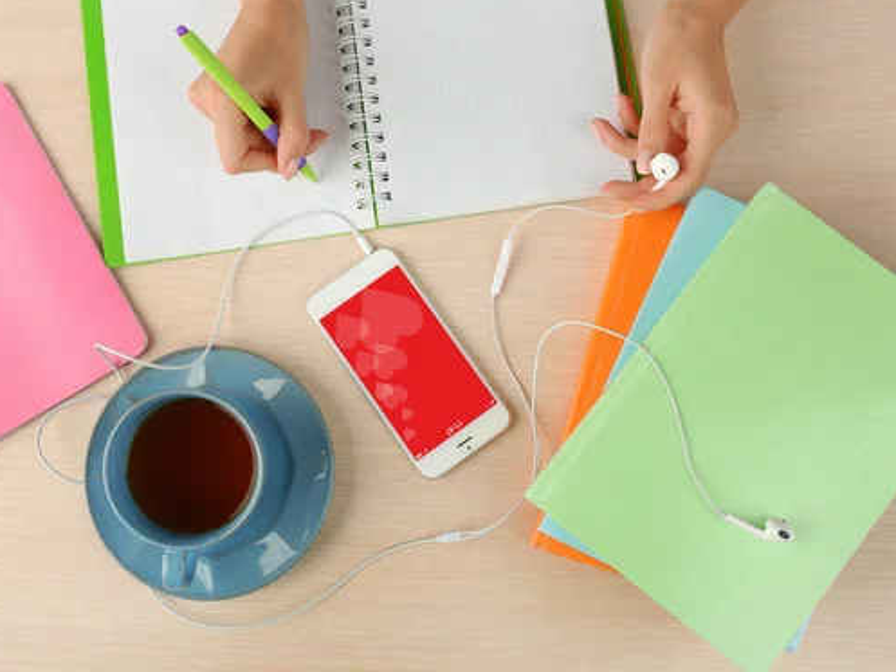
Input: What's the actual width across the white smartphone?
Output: 7 cm.
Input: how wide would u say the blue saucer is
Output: 15 cm.
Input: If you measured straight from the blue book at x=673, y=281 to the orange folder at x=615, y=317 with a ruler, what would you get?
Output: 4 cm.
